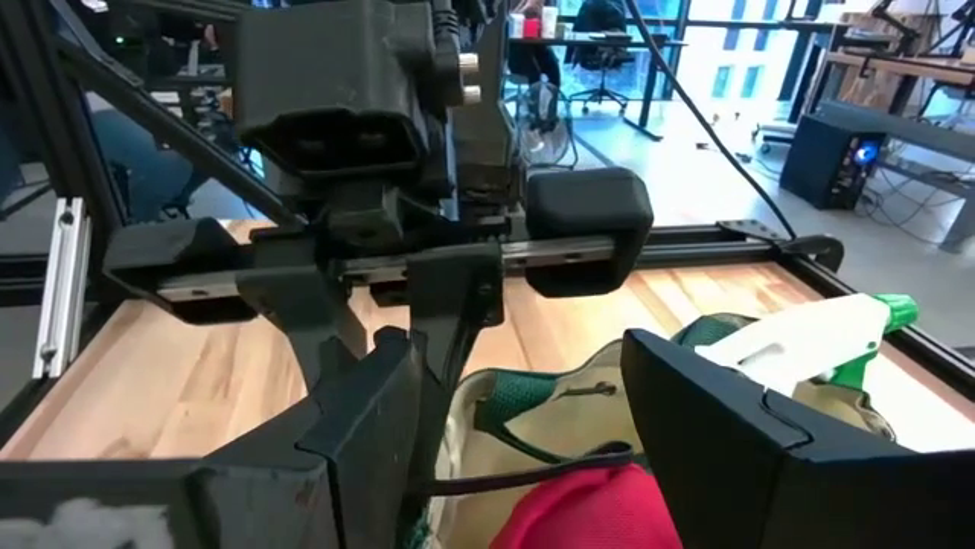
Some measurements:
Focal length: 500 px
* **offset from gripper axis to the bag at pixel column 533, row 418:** right: 1.1cm, then down: 8.1cm
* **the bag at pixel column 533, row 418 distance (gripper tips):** 11.8cm
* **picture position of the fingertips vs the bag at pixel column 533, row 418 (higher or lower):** higher
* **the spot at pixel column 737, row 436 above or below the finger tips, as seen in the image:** below
